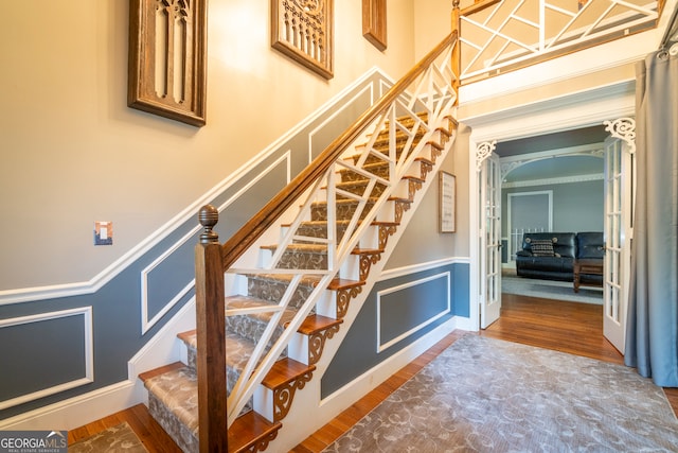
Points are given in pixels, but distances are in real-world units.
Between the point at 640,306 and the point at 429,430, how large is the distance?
73.0 inches

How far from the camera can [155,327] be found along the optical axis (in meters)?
1.86

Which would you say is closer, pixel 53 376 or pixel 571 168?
pixel 53 376

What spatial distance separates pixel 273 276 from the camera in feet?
6.62

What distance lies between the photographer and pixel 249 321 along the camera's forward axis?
1819mm

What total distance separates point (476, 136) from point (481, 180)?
479 millimetres

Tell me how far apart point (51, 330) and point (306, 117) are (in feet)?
7.75

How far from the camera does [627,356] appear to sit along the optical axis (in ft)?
7.66

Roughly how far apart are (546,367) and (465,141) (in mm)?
2228

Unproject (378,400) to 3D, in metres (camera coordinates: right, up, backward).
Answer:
(0.26, -1.12, -1.92)

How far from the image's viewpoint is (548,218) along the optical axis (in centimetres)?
818

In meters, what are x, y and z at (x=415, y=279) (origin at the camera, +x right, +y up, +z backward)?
(0.66, -0.46, -2.57)

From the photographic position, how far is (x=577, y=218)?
7.75m

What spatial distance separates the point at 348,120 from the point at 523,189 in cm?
743

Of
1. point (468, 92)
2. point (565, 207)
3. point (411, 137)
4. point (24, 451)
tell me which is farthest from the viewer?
point (565, 207)

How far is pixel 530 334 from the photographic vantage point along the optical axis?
3100mm

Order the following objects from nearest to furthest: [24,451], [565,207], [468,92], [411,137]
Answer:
[24,451] → [411,137] → [468,92] → [565,207]

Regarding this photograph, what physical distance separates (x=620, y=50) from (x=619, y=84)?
0.86ft

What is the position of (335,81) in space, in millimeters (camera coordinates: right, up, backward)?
(-40, 1560, -3209)

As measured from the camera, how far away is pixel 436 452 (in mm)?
1480

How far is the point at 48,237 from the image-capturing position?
1524 mm

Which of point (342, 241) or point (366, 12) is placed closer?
point (342, 241)

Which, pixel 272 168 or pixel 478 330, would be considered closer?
pixel 272 168
